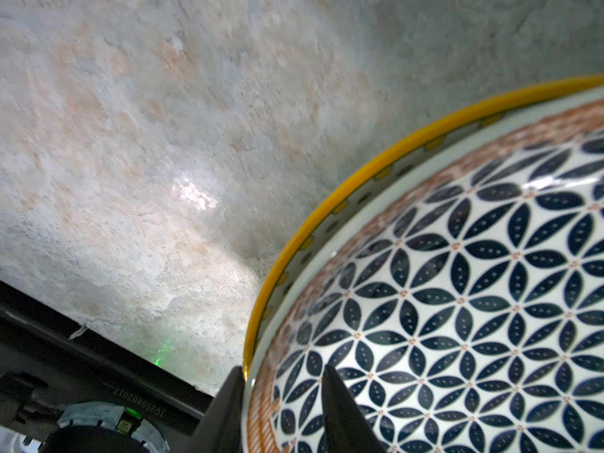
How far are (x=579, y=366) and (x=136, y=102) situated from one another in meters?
0.229

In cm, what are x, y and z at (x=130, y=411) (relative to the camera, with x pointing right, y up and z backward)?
(-10.5, -10.6, -14.5)

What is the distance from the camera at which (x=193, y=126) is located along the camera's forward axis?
0.100 metres

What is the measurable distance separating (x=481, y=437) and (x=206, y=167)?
196 millimetres

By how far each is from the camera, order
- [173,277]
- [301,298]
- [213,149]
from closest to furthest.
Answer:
[301,298] → [213,149] → [173,277]

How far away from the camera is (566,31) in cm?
9.7

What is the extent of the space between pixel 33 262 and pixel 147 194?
0.073 m

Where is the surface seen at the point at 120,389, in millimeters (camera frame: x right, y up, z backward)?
(-112, -94, -146)

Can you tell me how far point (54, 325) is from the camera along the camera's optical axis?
13.2 cm

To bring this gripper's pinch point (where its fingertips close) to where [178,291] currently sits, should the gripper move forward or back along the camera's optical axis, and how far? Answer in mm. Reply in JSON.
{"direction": "forward", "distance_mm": 34}

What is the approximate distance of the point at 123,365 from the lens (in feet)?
0.478

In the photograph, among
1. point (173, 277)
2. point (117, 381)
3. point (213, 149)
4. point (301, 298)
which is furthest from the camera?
point (117, 381)

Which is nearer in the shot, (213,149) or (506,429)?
(213,149)

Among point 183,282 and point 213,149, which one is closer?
point 213,149

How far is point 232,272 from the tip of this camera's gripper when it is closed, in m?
0.052

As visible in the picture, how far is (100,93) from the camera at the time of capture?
0.093 m

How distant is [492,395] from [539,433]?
0.114 ft

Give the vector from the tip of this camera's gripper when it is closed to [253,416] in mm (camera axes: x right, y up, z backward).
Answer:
(-9, -10, 5)

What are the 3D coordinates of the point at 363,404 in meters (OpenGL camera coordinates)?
(0.031, -0.084, -0.130)

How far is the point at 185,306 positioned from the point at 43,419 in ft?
0.381

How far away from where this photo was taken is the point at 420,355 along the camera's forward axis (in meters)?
0.123

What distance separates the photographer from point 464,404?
13.8 cm

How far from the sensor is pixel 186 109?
98 mm

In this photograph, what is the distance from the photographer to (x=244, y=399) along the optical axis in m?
0.080

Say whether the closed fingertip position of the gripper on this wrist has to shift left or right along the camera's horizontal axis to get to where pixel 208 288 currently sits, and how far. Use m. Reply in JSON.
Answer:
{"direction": "left", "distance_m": 0.040}

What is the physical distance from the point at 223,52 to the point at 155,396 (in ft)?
0.599
